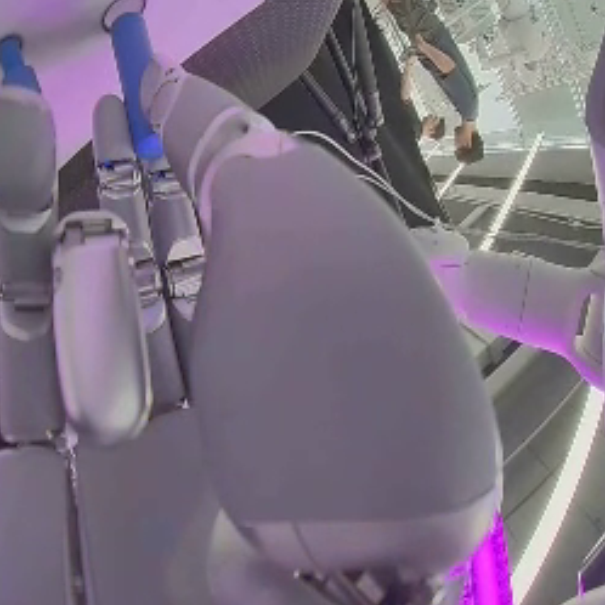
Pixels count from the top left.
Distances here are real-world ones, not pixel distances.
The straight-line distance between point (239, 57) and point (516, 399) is 376.5 cm.
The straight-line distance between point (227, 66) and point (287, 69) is 21.6 cm.
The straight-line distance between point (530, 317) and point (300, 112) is 52.3 cm.
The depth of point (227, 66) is 26.9 cm.
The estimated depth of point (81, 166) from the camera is 22.5 cm.
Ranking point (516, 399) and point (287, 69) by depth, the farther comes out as point (516, 399).
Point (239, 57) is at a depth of 26.5 cm.
